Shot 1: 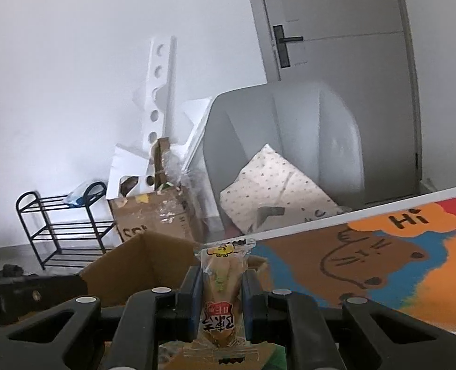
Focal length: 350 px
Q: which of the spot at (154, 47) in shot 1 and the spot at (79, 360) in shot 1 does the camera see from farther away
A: the spot at (154, 47) in shot 1
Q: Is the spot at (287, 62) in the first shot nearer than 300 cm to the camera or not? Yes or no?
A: yes
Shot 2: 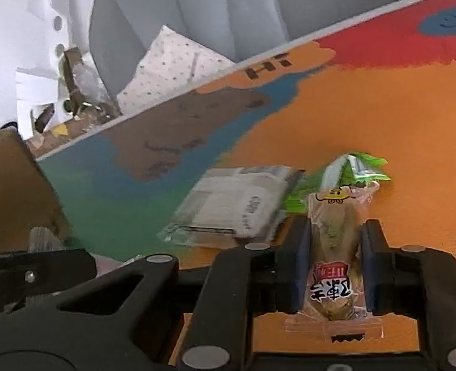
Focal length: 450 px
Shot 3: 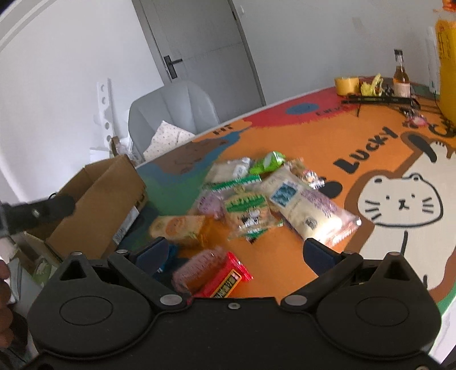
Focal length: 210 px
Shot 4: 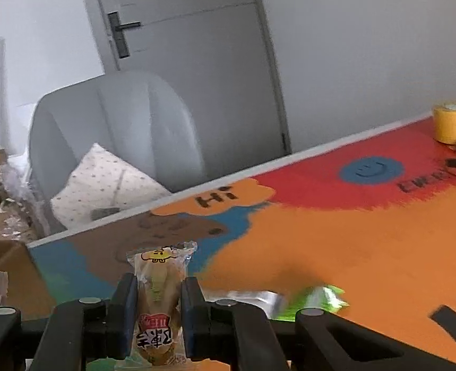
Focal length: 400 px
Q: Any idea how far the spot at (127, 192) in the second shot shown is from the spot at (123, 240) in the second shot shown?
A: 6.8 cm
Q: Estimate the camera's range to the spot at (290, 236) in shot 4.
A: 43.1 cm
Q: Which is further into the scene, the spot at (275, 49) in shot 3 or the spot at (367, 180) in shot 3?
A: the spot at (275, 49) in shot 3
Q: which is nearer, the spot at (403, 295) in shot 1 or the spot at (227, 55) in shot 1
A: the spot at (403, 295) in shot 1
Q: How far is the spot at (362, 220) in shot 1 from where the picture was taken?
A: 49.2 cm
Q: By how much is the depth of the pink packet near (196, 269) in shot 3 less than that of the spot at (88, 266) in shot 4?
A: 25.2 cm
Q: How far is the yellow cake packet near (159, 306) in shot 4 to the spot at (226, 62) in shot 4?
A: 202.5 cm
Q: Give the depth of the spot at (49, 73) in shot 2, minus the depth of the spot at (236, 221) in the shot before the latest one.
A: 157.0 cm
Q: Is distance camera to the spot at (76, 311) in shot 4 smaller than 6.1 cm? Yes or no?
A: no
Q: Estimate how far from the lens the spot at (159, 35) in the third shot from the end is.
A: 105.6 cm
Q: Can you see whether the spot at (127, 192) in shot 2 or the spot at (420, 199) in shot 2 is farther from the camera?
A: the spot at (127, 192) in shot 2
